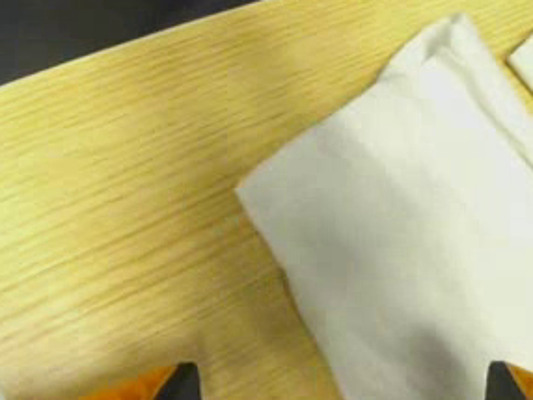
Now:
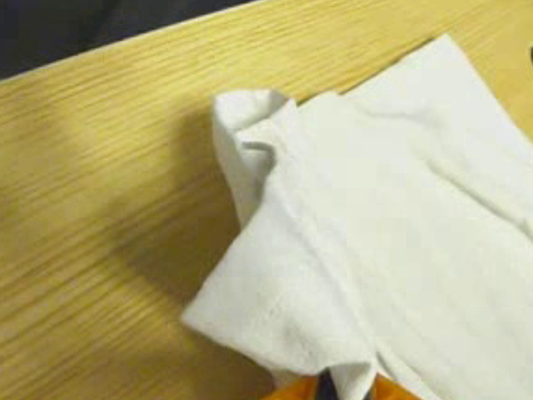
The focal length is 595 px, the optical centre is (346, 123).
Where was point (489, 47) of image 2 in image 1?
out of view
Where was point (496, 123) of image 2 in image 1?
out of view
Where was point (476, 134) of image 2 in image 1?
out of view
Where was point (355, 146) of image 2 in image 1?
out of view
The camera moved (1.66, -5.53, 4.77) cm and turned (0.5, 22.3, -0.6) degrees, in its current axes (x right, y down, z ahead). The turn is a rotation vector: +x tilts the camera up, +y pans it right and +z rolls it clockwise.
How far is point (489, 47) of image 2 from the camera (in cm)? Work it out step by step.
Same point in image 1: out of view, so can't triangulate
Depth by eye ≈ 48.9 cm
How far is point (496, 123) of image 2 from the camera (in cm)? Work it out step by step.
Same point in image 1: out of view, so can't triangulate
Depth by eye ≈ 41.1 cm
